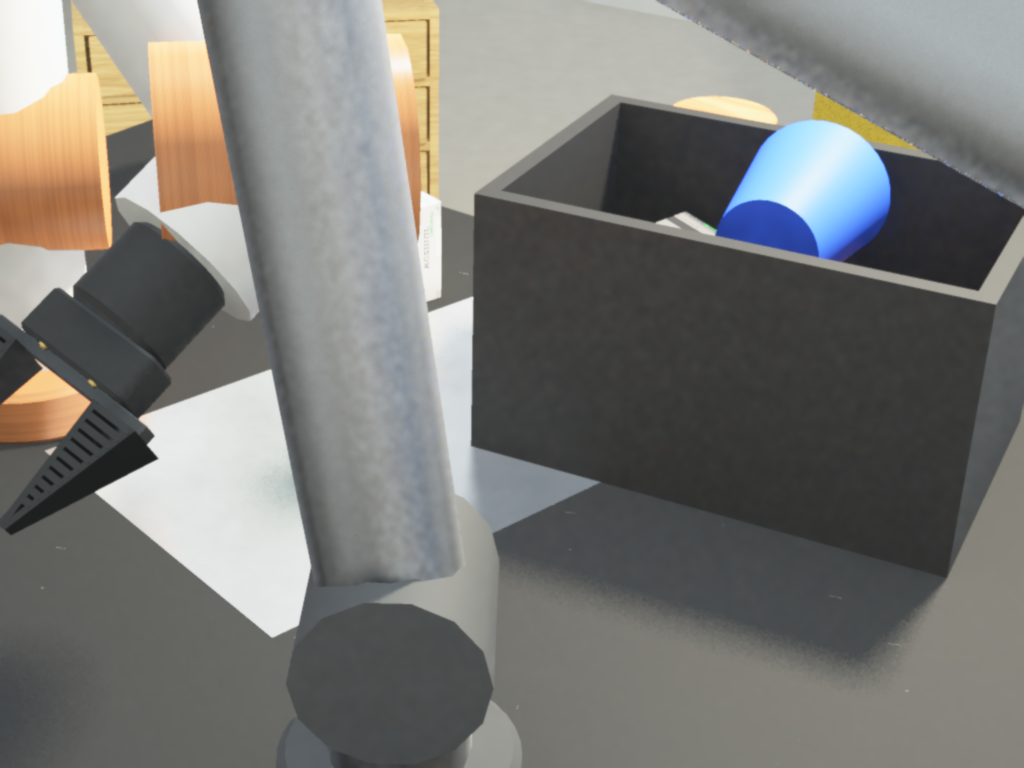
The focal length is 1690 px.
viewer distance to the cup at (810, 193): 97.2cm
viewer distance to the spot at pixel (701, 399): 96.5cm
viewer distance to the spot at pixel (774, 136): 104.3cm
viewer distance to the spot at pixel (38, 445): 104.5cm
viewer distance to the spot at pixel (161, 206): 74.6cm
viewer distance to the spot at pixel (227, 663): 86.2cm
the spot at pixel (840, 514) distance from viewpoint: 95.6cm
